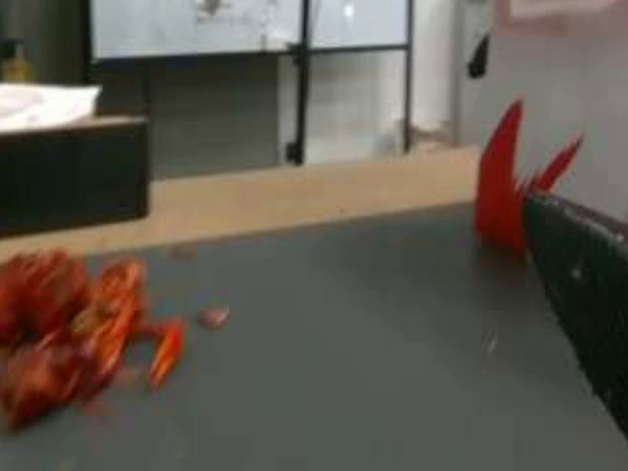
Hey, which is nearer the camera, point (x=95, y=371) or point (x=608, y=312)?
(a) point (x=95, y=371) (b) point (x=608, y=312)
b
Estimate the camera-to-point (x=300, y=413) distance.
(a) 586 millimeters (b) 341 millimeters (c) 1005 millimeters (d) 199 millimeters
b
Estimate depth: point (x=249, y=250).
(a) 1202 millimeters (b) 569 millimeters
b
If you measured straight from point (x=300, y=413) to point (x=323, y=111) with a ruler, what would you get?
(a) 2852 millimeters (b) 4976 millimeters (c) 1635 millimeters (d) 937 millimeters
a
